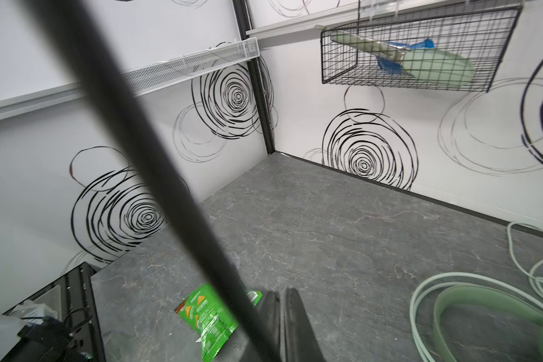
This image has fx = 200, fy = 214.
### What distance is the green snack bag near (203,310) from the robot's fingertips?
348 millimeters

